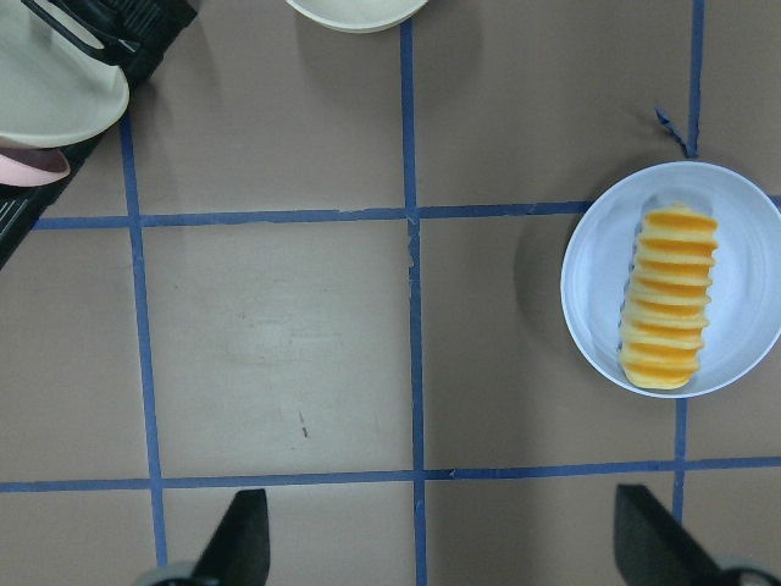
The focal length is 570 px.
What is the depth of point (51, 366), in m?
0.50
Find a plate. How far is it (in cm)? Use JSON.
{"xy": [745, 308], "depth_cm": 50.0}
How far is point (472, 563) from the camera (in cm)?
53.5
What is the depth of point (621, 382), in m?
0.49
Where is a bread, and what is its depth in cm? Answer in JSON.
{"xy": [663, 314], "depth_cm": 45.8}
